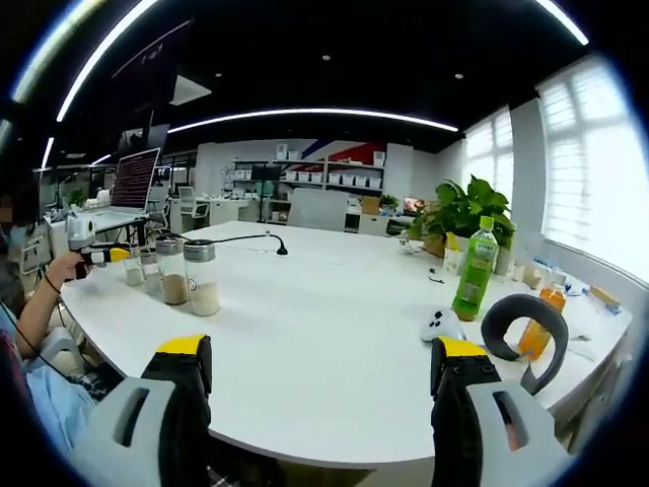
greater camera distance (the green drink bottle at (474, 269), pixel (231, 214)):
pixel (231, 214)
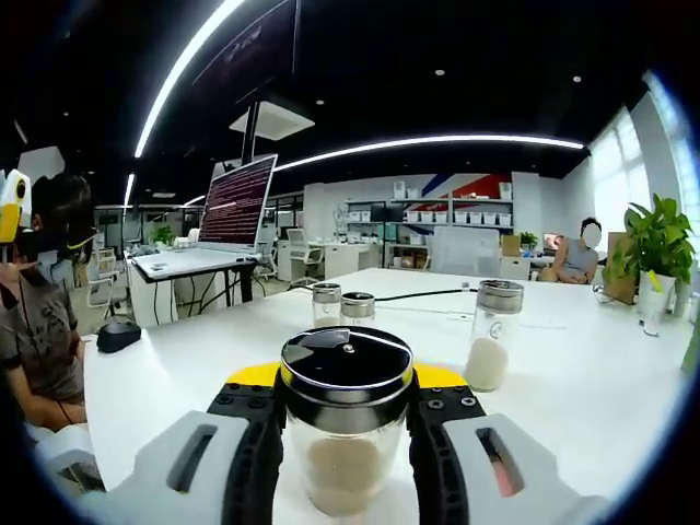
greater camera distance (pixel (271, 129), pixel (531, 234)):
pixel (271, 129)
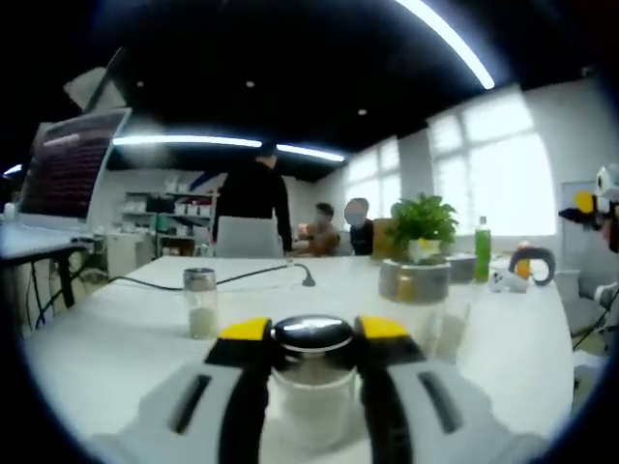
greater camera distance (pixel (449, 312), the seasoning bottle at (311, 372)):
pixel (449, 312)
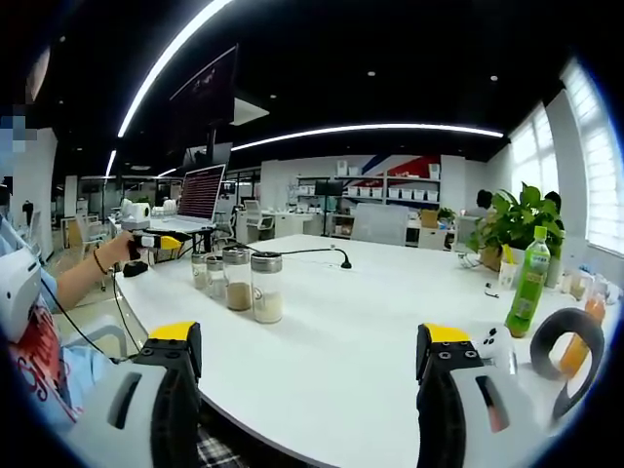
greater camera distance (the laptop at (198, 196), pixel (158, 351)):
laptop at (198, 196)
